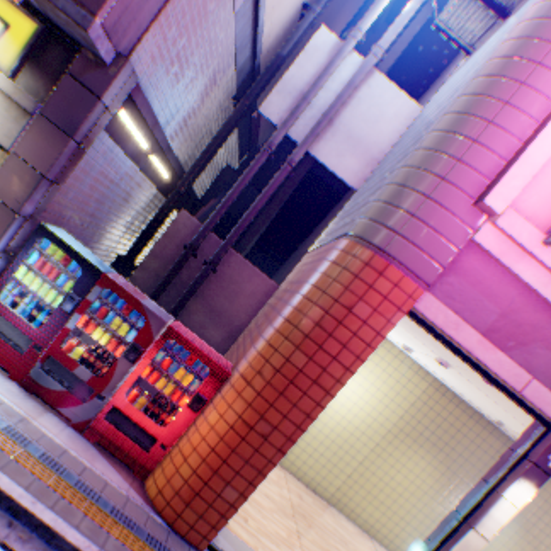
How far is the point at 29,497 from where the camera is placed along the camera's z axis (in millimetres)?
5210

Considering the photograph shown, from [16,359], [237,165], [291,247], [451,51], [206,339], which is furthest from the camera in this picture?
[237,165]

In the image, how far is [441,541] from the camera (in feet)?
23.8

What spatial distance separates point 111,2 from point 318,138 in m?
6.53

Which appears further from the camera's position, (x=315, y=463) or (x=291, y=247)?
(x=291, y=247)

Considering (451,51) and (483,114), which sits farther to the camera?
(451,51)

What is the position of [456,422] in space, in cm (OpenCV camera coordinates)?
(472, 398, 1467)

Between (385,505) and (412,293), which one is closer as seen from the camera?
(412,293)

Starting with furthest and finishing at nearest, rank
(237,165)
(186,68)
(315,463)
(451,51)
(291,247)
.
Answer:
(237,165)
(291,247)
(451,51)
(315,463)
(186,68)

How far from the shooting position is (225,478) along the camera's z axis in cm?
682

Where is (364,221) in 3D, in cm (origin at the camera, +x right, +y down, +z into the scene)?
(112, -64, 751)

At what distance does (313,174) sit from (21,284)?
8939 millimetres

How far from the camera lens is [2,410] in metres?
6.39

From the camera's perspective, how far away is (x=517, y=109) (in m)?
7.18

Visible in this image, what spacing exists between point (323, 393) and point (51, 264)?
13.7 ft

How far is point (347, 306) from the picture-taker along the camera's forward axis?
23.0ft

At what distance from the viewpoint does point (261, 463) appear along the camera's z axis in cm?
684

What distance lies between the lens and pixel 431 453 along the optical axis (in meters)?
14.6

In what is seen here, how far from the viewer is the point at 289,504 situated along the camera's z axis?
11.7 meters

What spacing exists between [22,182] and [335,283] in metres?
4.19

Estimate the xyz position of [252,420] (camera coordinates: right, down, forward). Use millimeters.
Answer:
(-318, 1918, 6915)

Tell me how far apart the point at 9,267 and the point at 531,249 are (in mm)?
6719

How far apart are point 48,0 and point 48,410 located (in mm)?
5057
